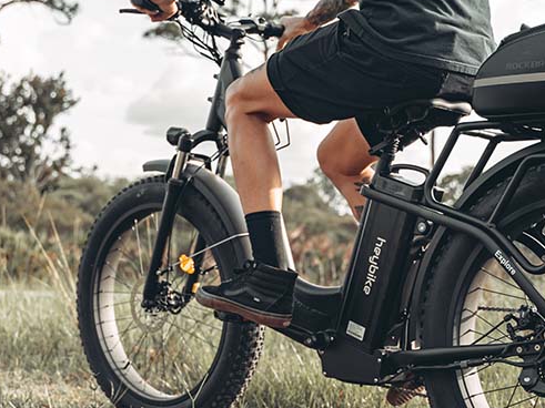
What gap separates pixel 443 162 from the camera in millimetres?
2535

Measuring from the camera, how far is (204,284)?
10.8 feet

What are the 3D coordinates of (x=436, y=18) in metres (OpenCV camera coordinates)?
(0.46, -0.53, 2.58)

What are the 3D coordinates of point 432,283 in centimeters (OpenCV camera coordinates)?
(44, 22, 249)

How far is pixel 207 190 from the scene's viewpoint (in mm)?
3274

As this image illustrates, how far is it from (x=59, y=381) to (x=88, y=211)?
18.8 meters

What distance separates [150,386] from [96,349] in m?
0.27

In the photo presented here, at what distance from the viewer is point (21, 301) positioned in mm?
6588

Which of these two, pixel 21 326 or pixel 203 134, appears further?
pixel 21 326

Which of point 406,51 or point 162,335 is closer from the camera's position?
point 406,51

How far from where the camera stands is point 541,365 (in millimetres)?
2262

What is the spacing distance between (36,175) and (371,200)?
22050mm

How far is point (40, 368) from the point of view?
4653 mm

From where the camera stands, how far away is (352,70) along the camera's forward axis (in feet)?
8.67

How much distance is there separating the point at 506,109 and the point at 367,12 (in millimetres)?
546

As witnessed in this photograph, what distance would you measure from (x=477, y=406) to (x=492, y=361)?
197 millimetres

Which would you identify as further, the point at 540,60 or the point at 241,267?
the point at 241,267

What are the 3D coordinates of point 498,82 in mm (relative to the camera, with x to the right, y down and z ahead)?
(572, -307, 2316)

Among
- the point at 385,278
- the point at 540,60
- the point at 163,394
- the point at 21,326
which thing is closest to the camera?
the point at 540,60

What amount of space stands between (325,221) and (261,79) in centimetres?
2204

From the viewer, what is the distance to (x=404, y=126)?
8.99 feet

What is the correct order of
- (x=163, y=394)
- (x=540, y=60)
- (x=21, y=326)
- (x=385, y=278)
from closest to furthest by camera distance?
(x=540, y=60) < (x=385, y=278) < (x=163, y=394) < (x=21, y=326)

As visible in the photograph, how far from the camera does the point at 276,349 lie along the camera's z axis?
466 centimetres
